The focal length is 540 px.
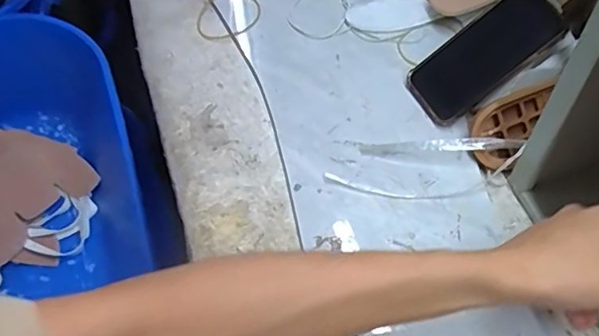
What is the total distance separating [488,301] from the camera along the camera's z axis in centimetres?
32.9

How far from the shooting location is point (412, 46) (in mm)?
590

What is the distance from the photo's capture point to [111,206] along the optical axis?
0.865 metres

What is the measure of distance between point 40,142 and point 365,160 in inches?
22.56

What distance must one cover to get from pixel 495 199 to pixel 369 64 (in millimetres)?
196

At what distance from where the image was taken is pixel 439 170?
504 mm

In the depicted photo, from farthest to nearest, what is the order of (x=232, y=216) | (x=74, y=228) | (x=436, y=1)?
(x=74, y=228), (x=436, y=1), (x=232, y=216)

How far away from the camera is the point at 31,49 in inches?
33.05

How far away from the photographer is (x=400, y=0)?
0.626 m

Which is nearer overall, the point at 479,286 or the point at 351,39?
the point at 479,286

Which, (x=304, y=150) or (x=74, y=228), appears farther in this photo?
(x=74, y=228)

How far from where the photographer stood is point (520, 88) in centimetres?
49.1

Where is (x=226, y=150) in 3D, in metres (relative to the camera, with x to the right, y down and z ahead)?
(-0.068, -0.016, 0.533)

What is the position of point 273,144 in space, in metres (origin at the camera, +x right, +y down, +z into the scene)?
(-0.023, -0.022, 0.535)

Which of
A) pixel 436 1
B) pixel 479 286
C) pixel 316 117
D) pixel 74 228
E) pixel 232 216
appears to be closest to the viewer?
pixel 479 286

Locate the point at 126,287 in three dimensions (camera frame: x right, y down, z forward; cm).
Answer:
(-9.6, 6.9, 31.4)

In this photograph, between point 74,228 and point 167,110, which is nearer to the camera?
point 167,110

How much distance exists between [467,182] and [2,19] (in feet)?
2.231

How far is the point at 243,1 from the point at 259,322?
429mm

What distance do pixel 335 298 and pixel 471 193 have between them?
22.7 cm

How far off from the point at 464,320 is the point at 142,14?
47.7 cm

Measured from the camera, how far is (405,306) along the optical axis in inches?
12.95

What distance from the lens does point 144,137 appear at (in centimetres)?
90.4
